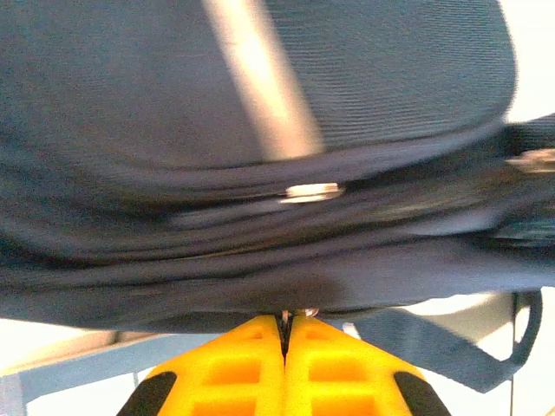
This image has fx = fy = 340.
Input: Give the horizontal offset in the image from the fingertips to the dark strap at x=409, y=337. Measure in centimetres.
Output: 6.4 right
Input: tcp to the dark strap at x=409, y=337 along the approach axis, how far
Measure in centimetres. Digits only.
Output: 5.3
